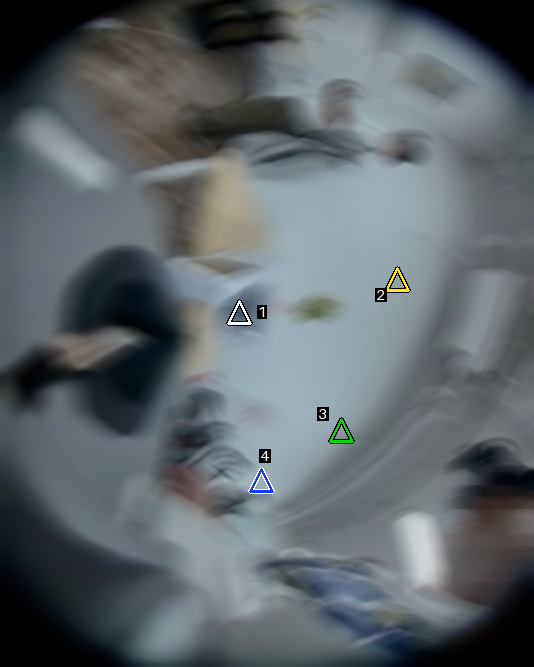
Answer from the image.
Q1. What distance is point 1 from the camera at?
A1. around 2.7 feet

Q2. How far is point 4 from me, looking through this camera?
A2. around 9.1 feet

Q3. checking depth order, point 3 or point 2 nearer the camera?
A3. point 2

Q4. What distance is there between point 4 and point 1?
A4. around 12.8 feet

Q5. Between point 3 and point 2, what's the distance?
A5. around 6.7 feet

